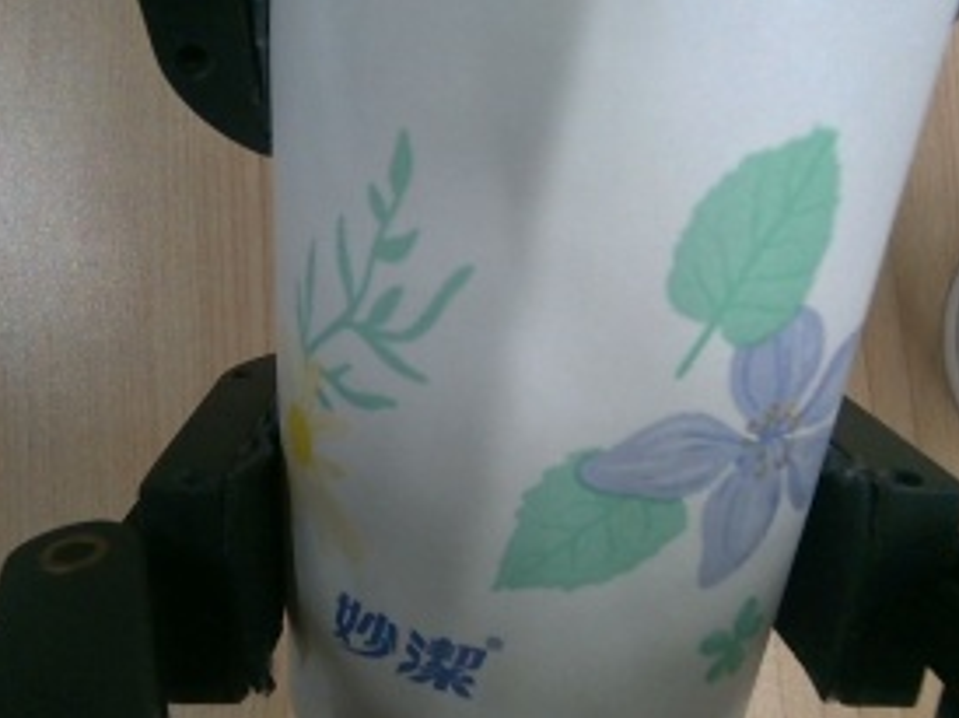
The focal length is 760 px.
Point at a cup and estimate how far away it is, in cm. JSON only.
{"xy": [596, 124], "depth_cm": 4.3}
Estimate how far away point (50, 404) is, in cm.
15.7
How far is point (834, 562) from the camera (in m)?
0.068
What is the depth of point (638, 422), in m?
0.050
